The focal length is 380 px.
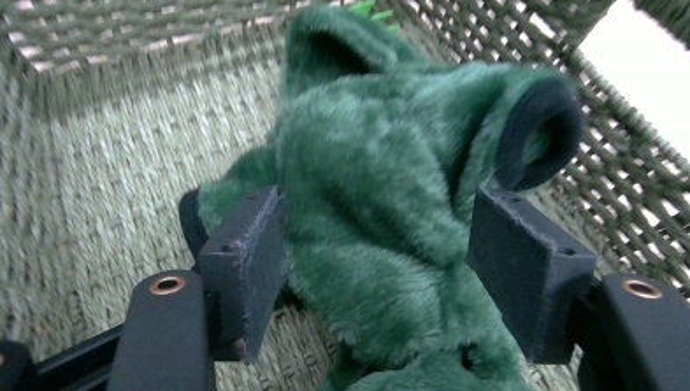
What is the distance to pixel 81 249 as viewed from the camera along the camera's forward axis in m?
0.188

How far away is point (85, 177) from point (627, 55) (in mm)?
379

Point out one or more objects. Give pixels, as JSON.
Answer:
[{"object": "plush toy", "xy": [385, 139]}]

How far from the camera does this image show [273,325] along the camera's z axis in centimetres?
17.8

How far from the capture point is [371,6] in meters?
0.281

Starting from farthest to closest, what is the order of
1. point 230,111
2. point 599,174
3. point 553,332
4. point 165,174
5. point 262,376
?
point 230,111 → point 165,174 → point 599,174 → point 262,376 → point 553,332

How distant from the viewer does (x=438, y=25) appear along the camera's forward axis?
26.2cm

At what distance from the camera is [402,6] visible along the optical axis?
0.925ft

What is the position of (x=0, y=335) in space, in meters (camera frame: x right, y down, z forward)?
(-0.118, 0.048, 0.130)

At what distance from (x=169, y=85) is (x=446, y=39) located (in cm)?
18.6

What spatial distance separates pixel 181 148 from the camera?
21.8cm

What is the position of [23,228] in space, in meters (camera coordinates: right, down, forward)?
(-0.141, 0.015, 0.165)

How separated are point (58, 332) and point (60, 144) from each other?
0.354ft

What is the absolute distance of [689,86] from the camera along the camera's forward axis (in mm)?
275

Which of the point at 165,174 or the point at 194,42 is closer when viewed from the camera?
the point at 165,174

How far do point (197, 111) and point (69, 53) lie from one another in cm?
8.6

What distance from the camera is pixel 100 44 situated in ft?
0.759

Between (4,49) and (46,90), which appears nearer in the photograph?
(4,49)
